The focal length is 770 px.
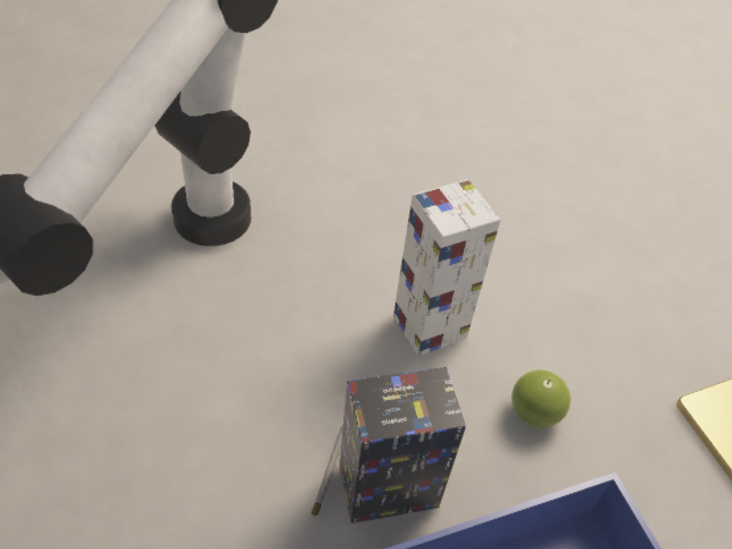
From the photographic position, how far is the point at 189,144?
0.86 m

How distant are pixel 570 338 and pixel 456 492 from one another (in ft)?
0.84

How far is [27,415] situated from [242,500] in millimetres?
248

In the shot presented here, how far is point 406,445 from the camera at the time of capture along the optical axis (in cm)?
64.7

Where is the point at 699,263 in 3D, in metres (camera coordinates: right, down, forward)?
(0.448, -0.015, 1.021)

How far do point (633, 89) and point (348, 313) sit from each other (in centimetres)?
69.1

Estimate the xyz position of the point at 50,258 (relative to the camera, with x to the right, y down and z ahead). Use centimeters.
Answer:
(-26.9, -1.4, 66.0)

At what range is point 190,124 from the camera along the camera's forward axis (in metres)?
0.85

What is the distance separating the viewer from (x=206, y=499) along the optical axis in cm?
75.5

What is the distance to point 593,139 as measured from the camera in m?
1.18

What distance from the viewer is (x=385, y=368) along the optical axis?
0.87m

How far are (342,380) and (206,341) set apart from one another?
164 millimetres

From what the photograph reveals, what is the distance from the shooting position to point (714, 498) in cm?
79.2

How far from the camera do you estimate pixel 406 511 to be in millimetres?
753

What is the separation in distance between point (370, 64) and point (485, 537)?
0.82 metres

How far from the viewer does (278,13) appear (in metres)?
1.35

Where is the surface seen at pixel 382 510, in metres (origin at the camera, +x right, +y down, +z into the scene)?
(0.016, 0.229, 0.739)
